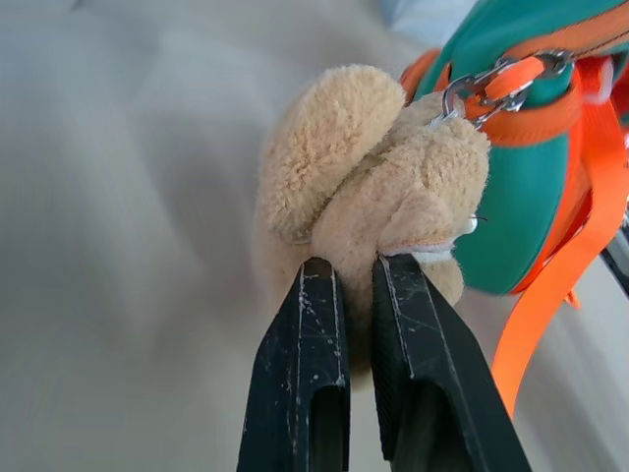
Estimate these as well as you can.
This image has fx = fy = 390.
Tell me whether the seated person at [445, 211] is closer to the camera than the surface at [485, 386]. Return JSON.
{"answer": null}
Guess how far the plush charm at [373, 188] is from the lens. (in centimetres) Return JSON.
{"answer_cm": 8.9}
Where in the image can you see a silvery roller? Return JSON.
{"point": null}
